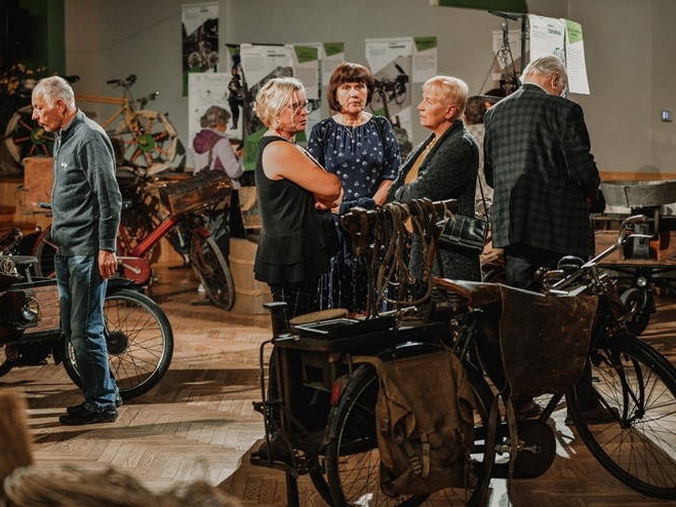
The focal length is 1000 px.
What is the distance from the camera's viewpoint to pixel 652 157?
926 centimetres

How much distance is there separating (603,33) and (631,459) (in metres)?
6.37

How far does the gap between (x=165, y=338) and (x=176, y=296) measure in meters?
3.93

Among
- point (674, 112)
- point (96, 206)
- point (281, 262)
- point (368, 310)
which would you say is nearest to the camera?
point (368, 310)

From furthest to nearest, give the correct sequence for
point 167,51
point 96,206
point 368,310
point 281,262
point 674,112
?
1. point 167,51
2. point 674,112
3. point 96,206
4. point 281,262
5. point 368,310

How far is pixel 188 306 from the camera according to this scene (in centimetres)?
839

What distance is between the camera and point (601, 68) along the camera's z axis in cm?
937

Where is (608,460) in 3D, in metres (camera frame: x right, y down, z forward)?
(0.99, 0.75, 3.67)

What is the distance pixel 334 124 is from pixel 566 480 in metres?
1.89

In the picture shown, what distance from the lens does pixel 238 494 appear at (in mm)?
3620

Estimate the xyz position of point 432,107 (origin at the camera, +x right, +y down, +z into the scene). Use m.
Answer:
(0.38, -0.58, 4.02)

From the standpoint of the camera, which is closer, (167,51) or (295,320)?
(295,320)

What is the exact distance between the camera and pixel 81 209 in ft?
14.5

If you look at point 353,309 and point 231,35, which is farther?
point 231,35

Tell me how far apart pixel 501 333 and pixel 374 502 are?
783mm

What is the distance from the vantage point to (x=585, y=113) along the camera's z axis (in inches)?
370

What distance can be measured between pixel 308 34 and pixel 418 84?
1.33 meters

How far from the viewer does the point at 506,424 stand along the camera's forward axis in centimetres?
326

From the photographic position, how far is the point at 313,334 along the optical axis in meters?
2.97

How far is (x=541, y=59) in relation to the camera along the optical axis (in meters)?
4.33

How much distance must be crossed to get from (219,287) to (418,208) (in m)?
5.20

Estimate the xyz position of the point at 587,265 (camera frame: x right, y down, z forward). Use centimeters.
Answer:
(86, 4, 349)

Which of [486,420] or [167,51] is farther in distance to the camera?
[167,51]
